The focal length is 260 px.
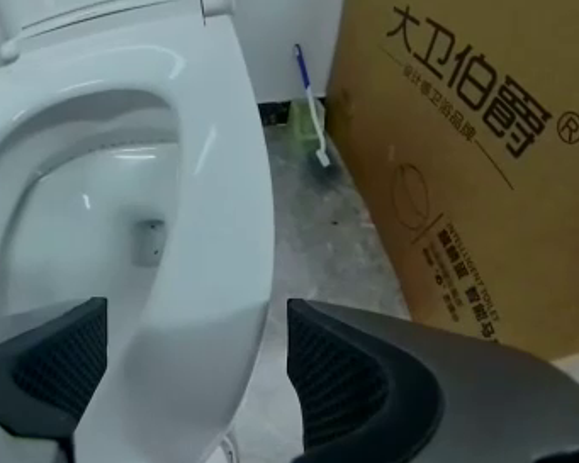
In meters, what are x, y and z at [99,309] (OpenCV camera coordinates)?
(-0.062, 0.030, 0.073)

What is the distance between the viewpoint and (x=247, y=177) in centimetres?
15.8

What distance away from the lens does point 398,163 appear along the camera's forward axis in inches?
21.19

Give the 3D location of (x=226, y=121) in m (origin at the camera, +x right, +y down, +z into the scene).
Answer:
(-0.044, -0.083, 0.178)

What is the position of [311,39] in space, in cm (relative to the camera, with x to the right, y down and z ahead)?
(9.2, -50.0, 59.2)

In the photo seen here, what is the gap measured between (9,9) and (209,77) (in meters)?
0.376

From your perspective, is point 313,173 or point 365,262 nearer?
point 365,262

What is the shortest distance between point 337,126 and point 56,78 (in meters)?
0.718

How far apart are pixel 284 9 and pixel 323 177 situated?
0.457 metres

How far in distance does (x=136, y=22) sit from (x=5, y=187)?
27.9 centimetres

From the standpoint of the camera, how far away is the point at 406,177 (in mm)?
524

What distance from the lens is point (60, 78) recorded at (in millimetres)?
181

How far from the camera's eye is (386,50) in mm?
453

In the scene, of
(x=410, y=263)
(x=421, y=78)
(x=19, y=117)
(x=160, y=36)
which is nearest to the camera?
(x=19, y=117)

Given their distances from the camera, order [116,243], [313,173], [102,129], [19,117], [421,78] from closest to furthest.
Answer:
[19,117] < [102,129] < [116,243] < [421,78] < [313,173]

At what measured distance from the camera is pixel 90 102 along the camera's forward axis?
0.692ft

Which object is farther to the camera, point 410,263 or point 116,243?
point 410,263

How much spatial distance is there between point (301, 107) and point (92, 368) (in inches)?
31.03

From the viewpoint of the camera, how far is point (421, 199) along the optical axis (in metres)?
0.497

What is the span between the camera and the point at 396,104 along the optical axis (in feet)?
1.599

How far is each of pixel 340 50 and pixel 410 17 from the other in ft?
0.924

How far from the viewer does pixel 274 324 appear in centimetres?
54.0

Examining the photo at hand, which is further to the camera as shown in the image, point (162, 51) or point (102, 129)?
point (102, 129)
